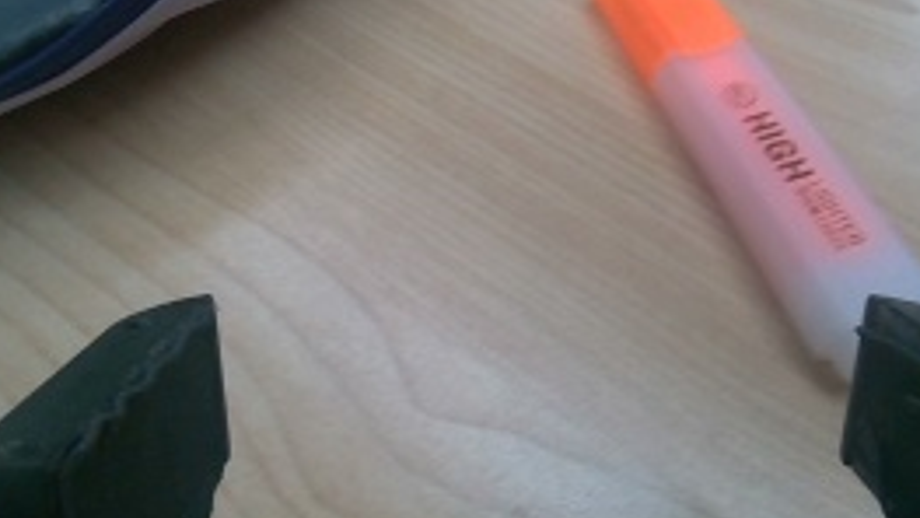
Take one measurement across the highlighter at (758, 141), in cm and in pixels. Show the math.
True size ≈ 2.4 cm
Edge pixels: (709, 179), (800, 109)
Apparent size = √((800 - 709)² + (179 - 109)²) = 115 px
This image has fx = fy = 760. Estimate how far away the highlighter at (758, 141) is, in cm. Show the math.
Distance = focal length · true size / apparent size = 760 · 2.4 / 115 = 15.9 cm
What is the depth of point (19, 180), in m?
0.178
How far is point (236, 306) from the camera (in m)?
0.158
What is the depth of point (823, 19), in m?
0.195
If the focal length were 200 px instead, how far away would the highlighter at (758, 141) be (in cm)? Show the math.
Distance = focal length · true size / apparent size = 200 · 2.4 / 115 = 4.2 cm
